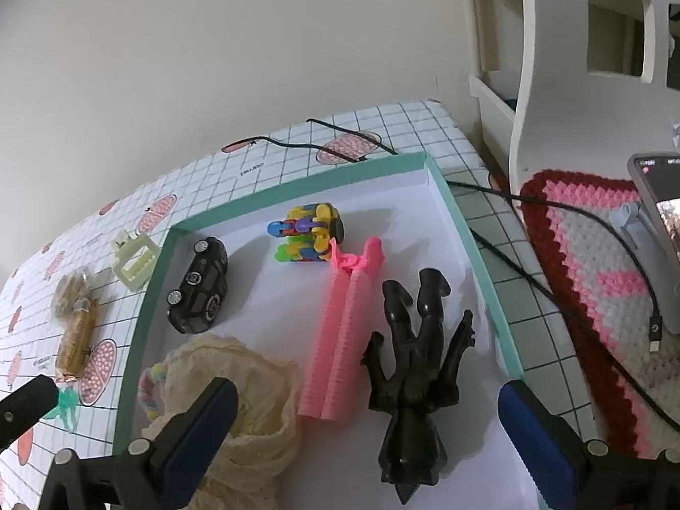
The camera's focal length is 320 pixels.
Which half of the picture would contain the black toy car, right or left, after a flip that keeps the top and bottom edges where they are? Right
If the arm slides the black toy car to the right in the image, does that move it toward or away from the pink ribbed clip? Toward
